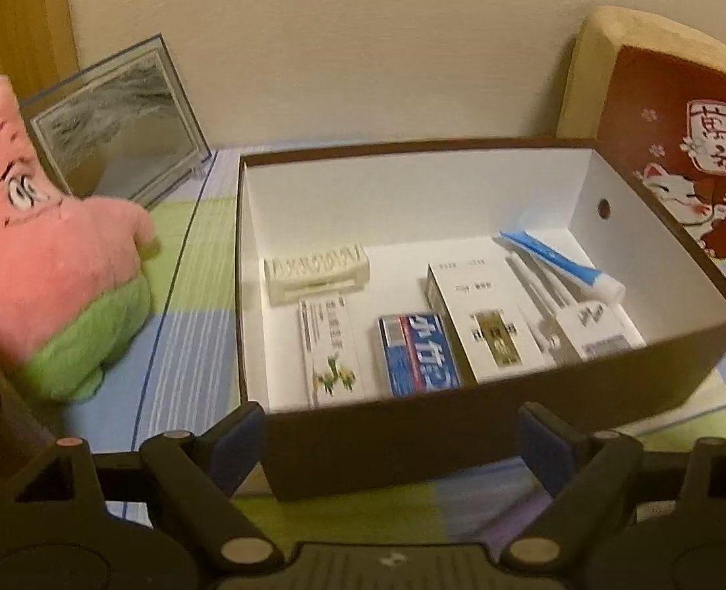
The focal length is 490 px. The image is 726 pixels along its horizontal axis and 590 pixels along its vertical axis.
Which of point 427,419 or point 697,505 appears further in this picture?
point 427,419

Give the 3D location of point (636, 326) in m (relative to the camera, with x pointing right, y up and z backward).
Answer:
(0.258, -0.031, -0.414)

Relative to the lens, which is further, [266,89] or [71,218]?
[266,89]

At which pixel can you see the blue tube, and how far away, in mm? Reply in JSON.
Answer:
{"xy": [557, 261], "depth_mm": 431}

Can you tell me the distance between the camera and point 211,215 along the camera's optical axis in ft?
1.72

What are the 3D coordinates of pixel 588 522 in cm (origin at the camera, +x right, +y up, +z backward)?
(3.4, -3.5, -6.4)

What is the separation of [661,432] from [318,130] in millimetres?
535

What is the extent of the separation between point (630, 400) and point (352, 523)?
0.686 feet

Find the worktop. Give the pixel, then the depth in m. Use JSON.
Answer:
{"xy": [195, 347], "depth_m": 0.397}

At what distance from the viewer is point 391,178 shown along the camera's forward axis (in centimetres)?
42.8

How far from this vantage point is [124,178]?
48.5 centimetres

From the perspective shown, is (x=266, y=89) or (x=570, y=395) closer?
(x=570, y=395)

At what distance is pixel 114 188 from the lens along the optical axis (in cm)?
47.7

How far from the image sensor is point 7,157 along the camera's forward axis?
288mm

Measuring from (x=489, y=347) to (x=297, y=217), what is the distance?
207 millimetres

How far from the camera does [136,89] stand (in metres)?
0.48

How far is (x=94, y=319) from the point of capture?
0.31m

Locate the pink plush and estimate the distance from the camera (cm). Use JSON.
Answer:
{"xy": [43, 241], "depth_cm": 28.4}

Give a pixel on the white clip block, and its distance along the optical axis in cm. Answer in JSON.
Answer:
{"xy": [317, 274], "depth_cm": 40.0}

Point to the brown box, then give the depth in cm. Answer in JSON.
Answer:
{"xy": [472, 432], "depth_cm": 27.4}

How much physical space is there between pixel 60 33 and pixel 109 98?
0.13 m

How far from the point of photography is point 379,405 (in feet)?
0.75

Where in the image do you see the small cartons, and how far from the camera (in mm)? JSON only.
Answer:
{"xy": [419, 350], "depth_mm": 360}
